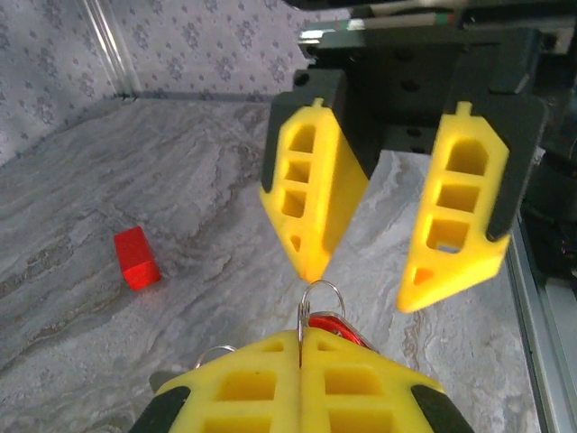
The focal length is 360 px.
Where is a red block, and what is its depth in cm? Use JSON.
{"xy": [139, 268], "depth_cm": 33.8}
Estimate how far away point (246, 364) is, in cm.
7.2
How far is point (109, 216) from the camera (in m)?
0.44
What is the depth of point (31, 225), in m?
0.44
